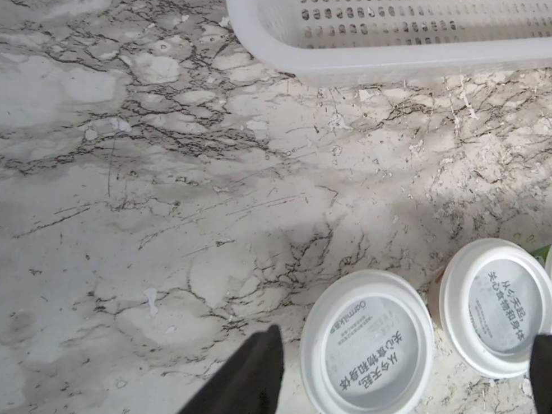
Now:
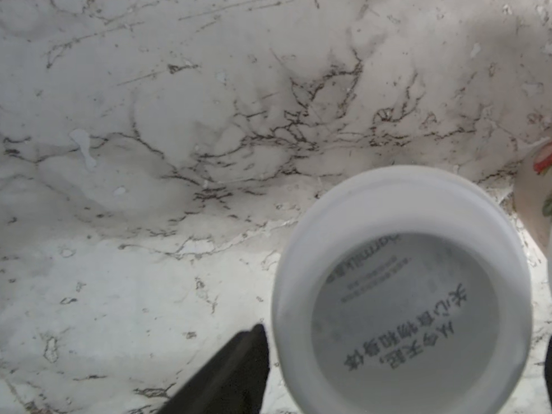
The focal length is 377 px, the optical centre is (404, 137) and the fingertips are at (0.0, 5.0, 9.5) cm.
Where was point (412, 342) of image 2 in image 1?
[376, 369]
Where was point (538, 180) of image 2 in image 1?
[437, 287]
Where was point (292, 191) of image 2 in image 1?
[288, 318]
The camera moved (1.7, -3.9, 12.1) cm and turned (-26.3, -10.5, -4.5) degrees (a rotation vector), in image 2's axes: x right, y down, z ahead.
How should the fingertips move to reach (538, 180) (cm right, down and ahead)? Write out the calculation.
In image 1: (437, 287)
Lens distortion: small, but non-square pixels can throw off triangulation
Estimated depth ≈ 14.3 cm
Right of the camera = (x − centre x) × depth ÷ focal length = (538 − 404) × 14.3 ÷ 377 = 5.1 cm
Down from the camera = (y − centre y) × depth ÷ focal length = (180 − 137) × 14.3 ÷ 377 = 1.6 cm
Offset = (right, down, depth) − fingertips = (5.1, 1.6, 14.3) − (0.0, 5.0, 9.5) = (5.1, -3.4, 4.8) cm
Is that point where the fingertips would close? no
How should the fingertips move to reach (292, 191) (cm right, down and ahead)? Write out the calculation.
In image 1: (288, 318)
Lens distortion: small
With the camera's turn undone = (288, 318) rotated by (26.3, 10.5, 4.5) degrees = (363, 124)
Shift in x = 363 − 292 = 71 px
Pixels from centre = 363 − 404 = -41 px
Depth = (focal length × move right − pixels from centre × move ahead) ÷ shift = (377 × 1.7 − (-41) × 12.1) ÷ 71 = (640.9 − (-496.1)) ÷ 71 = 1137 ÷ 71 = 16.0 cm
Right of the camera = (x − centre x) × depth ÷ focal length = (292 − 404) × 16.0 ÷ 377 = -4.8 cm
Down from the camera = (y − centre y) × depth ÷ focal length = (191 − 137) × 16.0 ÷ 377 = 2.3 cm
Offset = (right, down, depth) − fingertips = (-4.8, 2.3, 16.0) − (0.0, 5.0, 9.5) = (-4.8, -2.7, 6.5) cm
Is that point where the fingertips would close? no
